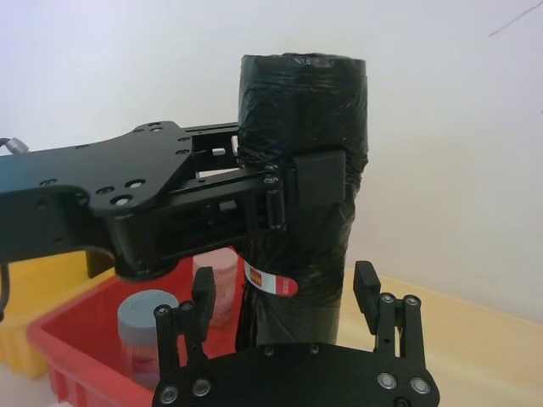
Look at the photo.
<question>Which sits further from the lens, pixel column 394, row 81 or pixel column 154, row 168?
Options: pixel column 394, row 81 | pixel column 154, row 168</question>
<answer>pixel column 394, row 81</answer>
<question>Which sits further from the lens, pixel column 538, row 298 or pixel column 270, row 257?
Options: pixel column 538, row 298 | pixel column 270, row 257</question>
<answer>pixel column 538, row 298</answer>
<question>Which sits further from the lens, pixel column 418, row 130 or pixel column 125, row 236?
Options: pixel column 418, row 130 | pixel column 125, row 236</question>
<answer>pixel column 418, row 130</answer>
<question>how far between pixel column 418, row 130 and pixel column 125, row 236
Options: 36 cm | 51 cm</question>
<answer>36 cm</answer>
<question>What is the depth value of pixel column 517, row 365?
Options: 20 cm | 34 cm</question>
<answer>34 cm</answer>
